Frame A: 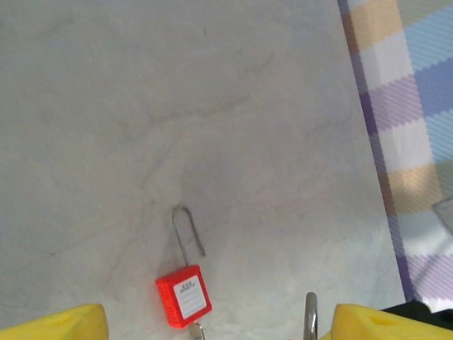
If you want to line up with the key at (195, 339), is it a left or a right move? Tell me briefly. Left, judging by the image.
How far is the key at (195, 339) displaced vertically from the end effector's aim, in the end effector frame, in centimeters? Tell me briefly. Move 18.4 centimetres down.
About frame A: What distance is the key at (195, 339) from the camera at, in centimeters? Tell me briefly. It's roughly 30.8 centimetres from the lens.
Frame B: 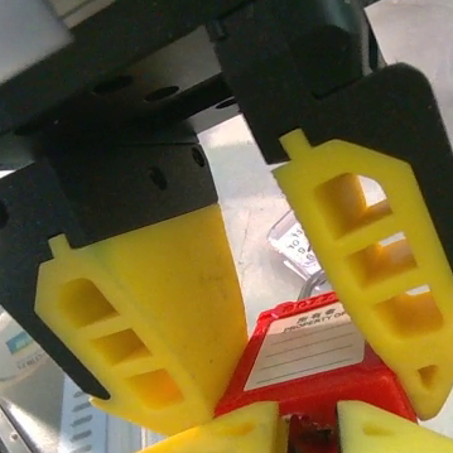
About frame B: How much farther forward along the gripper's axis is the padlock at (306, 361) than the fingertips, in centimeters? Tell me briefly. Approx. 1.5 centimetres.
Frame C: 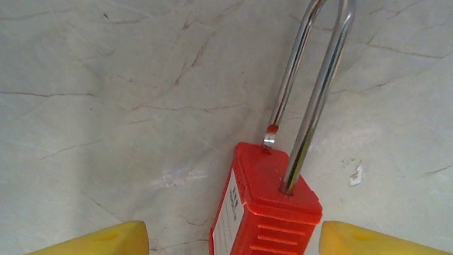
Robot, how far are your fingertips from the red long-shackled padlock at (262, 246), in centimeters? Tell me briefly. My estimate: 1.4 centimetres.
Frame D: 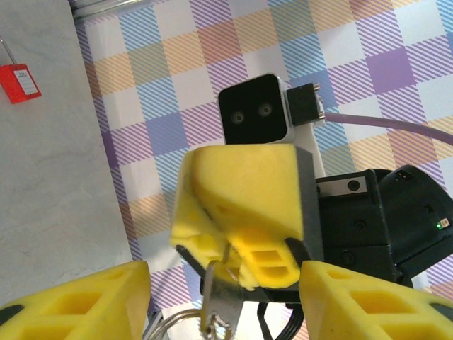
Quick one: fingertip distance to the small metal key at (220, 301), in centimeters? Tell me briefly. 1.6 centimetres away.
